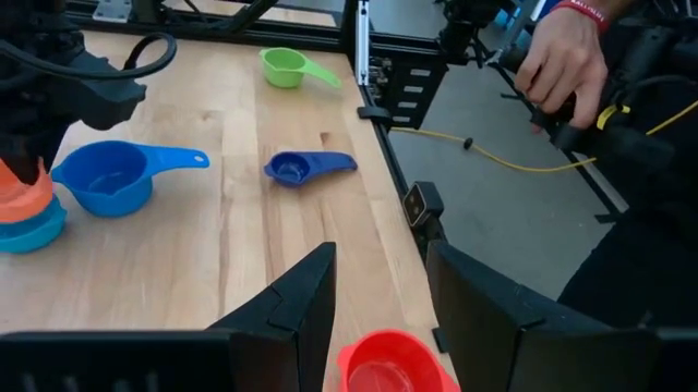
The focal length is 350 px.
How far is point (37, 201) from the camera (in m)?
0.308
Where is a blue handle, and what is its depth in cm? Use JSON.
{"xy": [168, 158], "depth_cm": 38.9}
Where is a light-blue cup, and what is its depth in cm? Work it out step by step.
Location: (105, 172)
Opposite edges: (113, 141), (149, 198)
Span in pixels = sqrt((149 - 113)**2 + (198 - 141)**2) = 67 px
Actual span ~ 7.5 cm
Distance = focal length * actual span / span in pixels = 350 * 7.5 / 67 = 39.2 cm
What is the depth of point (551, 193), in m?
1.903
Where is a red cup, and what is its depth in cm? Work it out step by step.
Location: (388, 364)
Opposite edges: (338, 360), (437, 360)
Span in pixels = 437 - 338 = 99 px
Actual span ~ 8.5 cm
Distance = focal length * actual span / span in pixels = 350 * 8.5 / 99 = 30.1 cm
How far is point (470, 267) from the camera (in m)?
0.085
